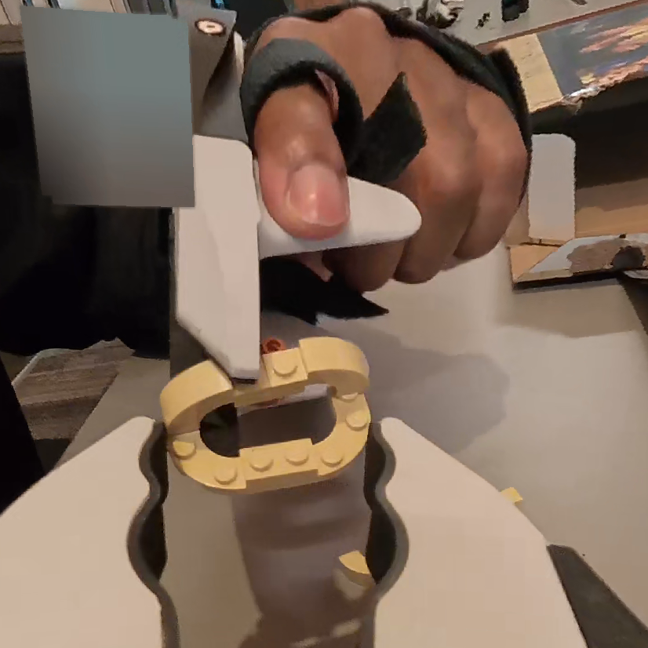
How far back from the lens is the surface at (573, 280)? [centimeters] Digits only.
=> 38.9
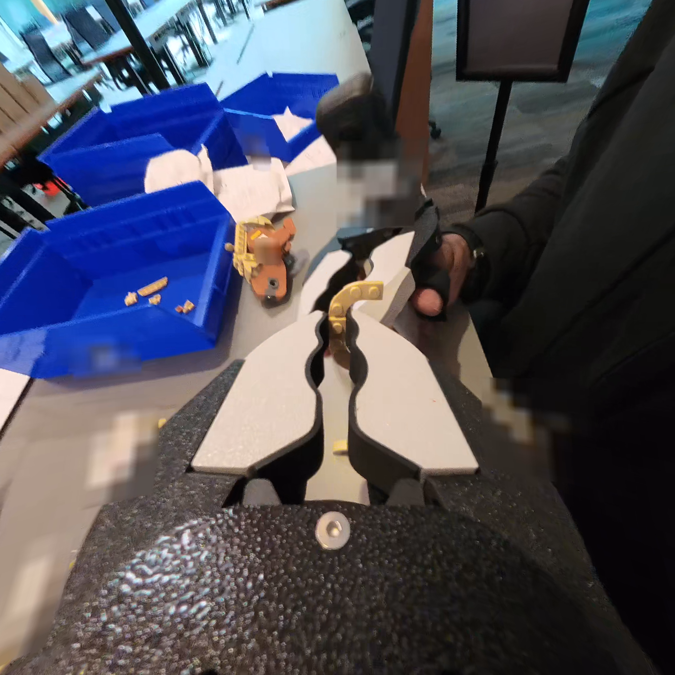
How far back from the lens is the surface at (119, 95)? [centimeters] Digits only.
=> 351.5
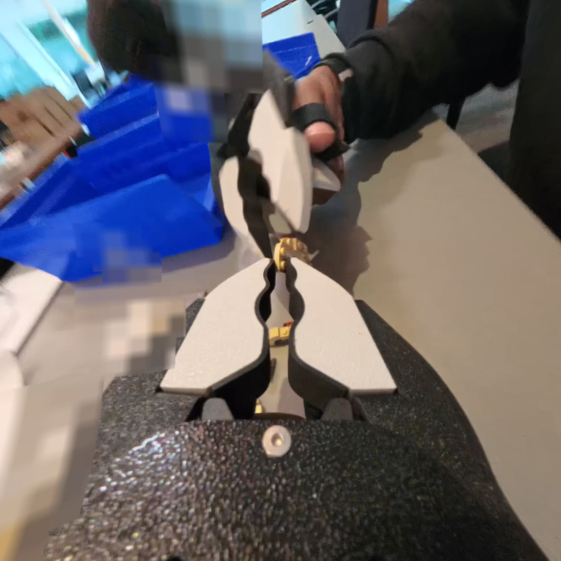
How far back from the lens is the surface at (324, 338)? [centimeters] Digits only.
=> 7.8
